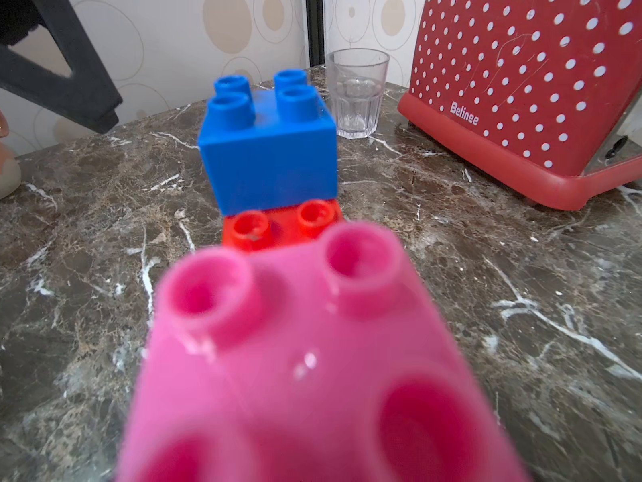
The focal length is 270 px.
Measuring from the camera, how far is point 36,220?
0.296 meters

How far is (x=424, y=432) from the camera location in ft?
0.126

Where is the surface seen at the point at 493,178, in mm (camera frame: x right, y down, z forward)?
(202, -68, 312)

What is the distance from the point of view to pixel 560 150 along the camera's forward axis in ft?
0.763

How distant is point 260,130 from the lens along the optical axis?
0.202 ft

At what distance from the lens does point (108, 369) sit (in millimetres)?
184

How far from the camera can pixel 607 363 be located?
172 millimetres

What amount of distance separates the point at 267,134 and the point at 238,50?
2.200 feet

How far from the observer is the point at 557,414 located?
0.154m

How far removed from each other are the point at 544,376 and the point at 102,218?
1.342 ft

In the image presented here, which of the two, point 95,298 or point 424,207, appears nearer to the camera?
point 95,298

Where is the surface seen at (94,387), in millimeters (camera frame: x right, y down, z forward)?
(-147, 88, 177)

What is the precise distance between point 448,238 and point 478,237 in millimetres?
28

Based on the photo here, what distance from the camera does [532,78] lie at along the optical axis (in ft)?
0.771

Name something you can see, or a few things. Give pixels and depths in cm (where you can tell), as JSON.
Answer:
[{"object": "pink brick", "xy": [307, 354]}, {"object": "small blue brick", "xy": [270, 154], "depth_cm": 6.3}]

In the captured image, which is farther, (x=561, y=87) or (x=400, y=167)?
(x=400, y=167)

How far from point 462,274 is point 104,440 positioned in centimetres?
26.4

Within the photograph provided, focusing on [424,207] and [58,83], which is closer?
[58,83]
